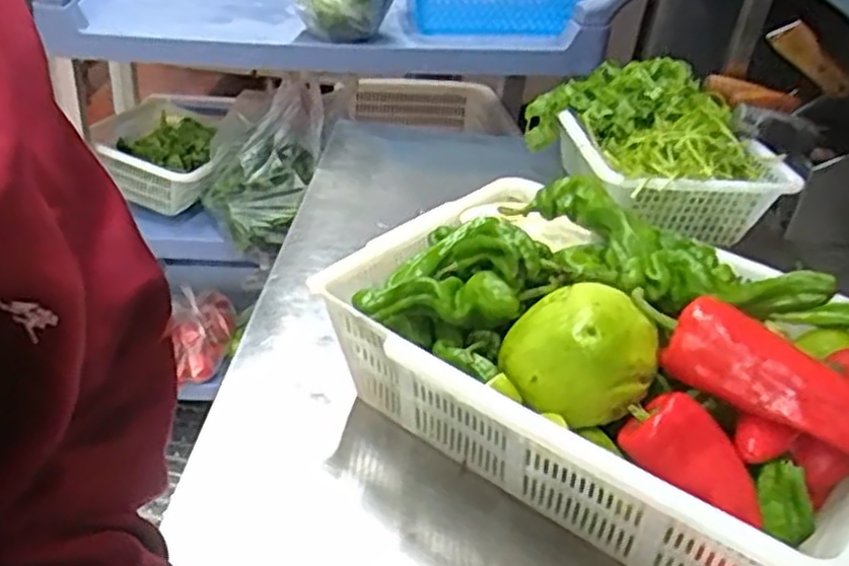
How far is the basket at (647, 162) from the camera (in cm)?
89.1
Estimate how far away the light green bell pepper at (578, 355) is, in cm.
49.8
